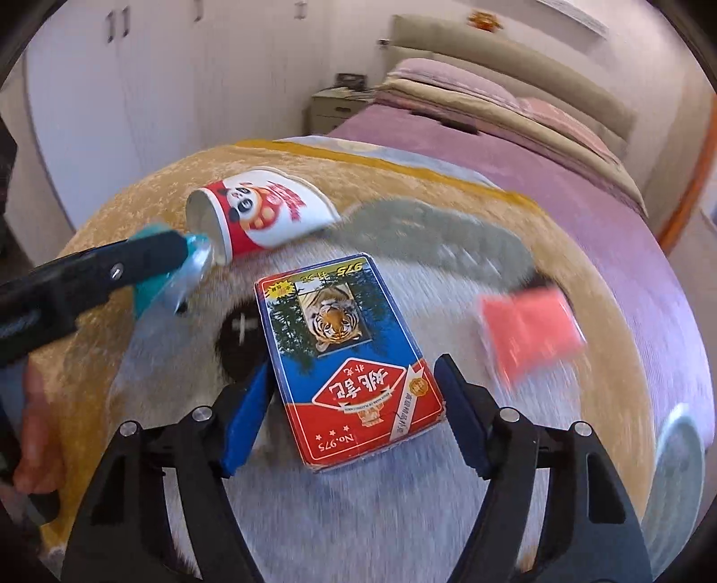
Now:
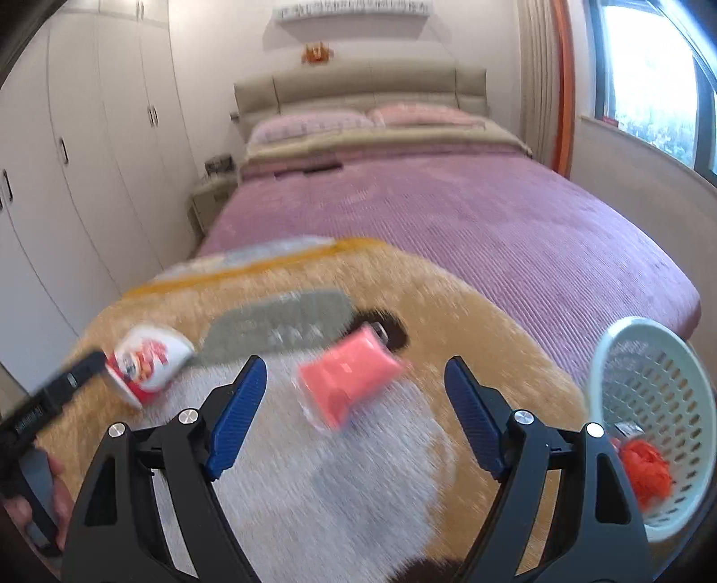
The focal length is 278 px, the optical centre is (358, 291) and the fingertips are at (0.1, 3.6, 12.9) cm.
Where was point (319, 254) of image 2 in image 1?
[495, 194]
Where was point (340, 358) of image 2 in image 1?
[538, 312]
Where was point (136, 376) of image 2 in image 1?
[249, 216]
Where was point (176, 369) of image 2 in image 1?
[302, 234]
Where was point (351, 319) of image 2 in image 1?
[530, 274]
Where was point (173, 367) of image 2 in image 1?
[303, 228]
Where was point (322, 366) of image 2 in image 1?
[517, 311]
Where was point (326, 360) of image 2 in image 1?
[521, 306]
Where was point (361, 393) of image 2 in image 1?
[548, 359]
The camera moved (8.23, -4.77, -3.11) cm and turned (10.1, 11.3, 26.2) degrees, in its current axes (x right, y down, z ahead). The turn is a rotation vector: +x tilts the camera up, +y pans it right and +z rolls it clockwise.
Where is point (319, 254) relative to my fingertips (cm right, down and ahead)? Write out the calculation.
In image 1: (495, 194)
Lens distortion: too large to triangulate
Estimated depth ≈ 29.4 cm
Right of the camera = (x - centre x) * depth / focal length = (319 - 358) * 29.4 / 278 = -4.1 cm
Down from the camera = (y - centre y) * depth / focal length = (254 - 291) * 29.4 / 278 = -3.9 cm
Offset = (right, down, depth) - fingertips = (-4.1, -3.9, 29.4) - (0.1, 3.6, 12.9) = (-4.2, -7.5, 16.5) cm
If I closed now, would that point be between the fingertips? no
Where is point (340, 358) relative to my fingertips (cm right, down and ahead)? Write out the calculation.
In image 1: (538, 312)
Lens distortion: too large to triangulate
Estimated depth ≈ 17.4 cm
Right of the camera = (x - centre x) * depth / focal length = (340 - 358) * 17.4 / 278 = -1.1 cm
Down from the camera = (y - centre y) * depth / focal length = (358 - 291) * 17.4 / 278 = 4.2 cm
Offset = (right, down, depth) - fingertips = (-1.1, 4.2, 17.4) - (0.1, 3.6, 12.9) = (-1.2, 0.6, 4.5) cm
If I closed now, would that point be between the fingertips? no
